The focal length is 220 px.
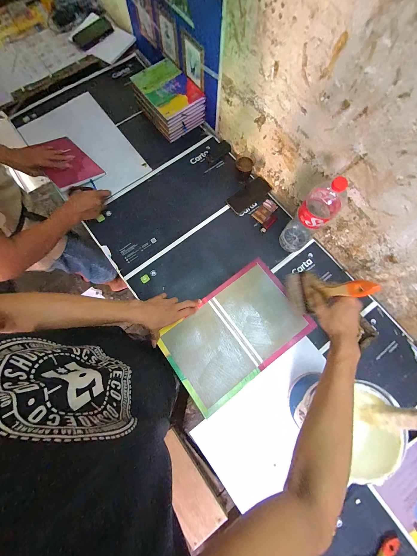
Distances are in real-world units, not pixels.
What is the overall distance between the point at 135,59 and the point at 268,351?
1361mm

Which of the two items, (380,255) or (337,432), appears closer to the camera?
(337,432)

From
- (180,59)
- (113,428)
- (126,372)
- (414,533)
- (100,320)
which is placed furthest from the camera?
(180,59)

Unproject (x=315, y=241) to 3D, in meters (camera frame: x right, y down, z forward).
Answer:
(0.389, -0.132, 0.797)

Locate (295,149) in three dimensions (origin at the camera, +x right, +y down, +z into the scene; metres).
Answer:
(0.259, -0.385, 0.657)

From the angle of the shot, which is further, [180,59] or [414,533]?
[180,59]

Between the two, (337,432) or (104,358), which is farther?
(104,358)

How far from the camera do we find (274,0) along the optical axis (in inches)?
18.78

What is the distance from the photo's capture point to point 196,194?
84.9 cm

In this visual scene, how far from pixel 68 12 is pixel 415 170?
1678mm

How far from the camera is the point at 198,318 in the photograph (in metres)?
0.597

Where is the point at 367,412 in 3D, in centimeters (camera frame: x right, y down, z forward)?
(35.5, 29.9, 48.9)

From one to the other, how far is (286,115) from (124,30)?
0.983 m

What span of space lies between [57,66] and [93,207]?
804 mm

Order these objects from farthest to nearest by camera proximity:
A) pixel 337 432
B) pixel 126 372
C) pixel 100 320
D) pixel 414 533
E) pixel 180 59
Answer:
pixel 180 59, pixel 414 533, pixel 100 320, pixel 126 372, pixel 337 432

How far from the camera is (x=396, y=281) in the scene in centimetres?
63.5

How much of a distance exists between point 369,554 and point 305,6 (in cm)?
125.8

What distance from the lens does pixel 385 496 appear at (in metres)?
0.608

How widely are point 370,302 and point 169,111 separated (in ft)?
3.217

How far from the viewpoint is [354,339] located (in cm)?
38.4

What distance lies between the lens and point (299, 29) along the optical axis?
0.466 metres

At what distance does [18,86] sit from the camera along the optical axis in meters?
0.941

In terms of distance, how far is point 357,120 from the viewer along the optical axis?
18.84 inches
